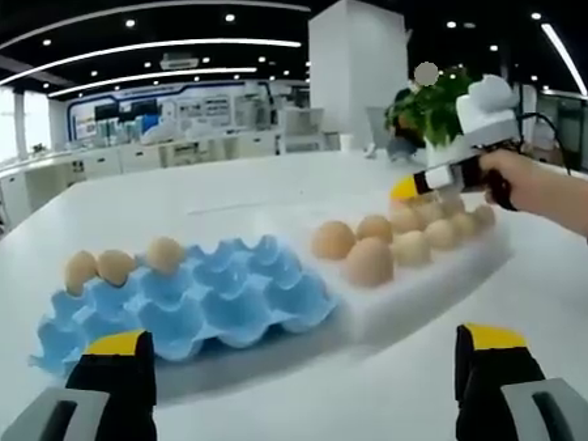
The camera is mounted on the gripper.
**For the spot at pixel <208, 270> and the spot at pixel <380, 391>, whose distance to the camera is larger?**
spot at pixel <208, 270>

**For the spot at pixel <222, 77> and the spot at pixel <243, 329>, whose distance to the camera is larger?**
spot at pixel <222, 77>

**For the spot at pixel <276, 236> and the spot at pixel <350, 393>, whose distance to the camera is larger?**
spot at pixel <276, 236>

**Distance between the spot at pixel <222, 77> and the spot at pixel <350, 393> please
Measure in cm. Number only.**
672.5

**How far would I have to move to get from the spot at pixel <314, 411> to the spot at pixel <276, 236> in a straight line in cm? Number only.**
19.9

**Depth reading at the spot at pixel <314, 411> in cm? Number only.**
14.1

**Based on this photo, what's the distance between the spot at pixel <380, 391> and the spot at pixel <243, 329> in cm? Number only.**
10.3

